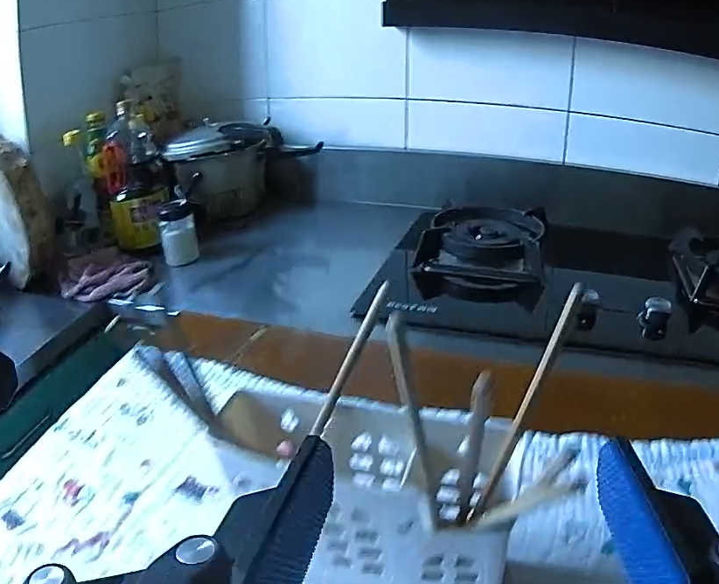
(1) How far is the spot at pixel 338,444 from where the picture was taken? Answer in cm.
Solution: 36.1 centimeters
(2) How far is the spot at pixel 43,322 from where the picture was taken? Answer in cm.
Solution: 80.6 centimeters
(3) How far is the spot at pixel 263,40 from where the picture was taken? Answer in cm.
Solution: 111.9 centimeters
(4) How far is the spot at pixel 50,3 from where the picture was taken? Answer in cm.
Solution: 86.6 centimeters
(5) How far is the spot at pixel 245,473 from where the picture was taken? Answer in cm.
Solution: 32.0 centimeters
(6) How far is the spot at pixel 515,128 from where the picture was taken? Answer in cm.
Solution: 101.6 centimeters
